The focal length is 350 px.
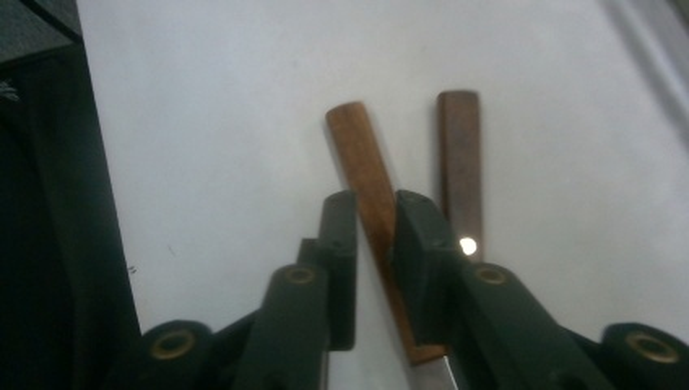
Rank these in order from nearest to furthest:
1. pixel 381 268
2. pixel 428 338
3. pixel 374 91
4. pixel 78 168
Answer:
pixel 428 338, pixel 381 268, pixel 374 91, pixel 78 168

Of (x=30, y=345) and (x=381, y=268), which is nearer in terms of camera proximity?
(x=381, y=268)

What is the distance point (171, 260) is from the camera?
13.6 centimetres

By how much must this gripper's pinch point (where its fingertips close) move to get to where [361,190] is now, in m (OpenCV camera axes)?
(-0.003, -0.008, 0.015)

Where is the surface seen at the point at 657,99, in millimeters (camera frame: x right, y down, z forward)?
(128, -39, 144)

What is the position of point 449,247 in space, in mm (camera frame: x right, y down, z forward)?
(21, 11, 72)

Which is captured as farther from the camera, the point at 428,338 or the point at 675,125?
the point at 675,125

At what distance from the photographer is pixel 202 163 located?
0.476ft

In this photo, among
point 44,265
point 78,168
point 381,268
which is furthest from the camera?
point 78,168

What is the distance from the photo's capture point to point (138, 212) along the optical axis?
14.1 cm

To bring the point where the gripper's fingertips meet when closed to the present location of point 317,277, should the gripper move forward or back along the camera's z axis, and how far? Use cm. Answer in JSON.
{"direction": "back", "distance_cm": 4.6}

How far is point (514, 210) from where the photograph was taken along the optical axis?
13.6 cm

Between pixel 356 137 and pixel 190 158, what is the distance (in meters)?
0.069

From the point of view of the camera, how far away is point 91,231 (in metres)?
0.184

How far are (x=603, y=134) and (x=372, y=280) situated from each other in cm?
11.0

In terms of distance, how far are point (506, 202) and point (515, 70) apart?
2.28 inches

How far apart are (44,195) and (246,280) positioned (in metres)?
0.144

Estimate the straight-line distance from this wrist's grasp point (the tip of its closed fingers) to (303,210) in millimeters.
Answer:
37

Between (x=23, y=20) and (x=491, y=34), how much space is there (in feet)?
4.157

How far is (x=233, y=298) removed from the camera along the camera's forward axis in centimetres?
13.3

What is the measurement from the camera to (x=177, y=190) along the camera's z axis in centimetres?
14.3

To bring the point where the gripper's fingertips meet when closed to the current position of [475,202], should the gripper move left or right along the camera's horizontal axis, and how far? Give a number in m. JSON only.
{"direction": "right", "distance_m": 0.041}

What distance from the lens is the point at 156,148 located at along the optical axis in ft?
0.484

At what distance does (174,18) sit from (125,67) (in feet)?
0.103

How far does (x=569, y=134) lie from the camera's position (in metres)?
0.142

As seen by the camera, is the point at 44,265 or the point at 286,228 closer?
the point at 286,228

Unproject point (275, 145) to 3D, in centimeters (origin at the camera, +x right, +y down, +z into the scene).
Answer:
(-2.8, -2.1, 14.6)
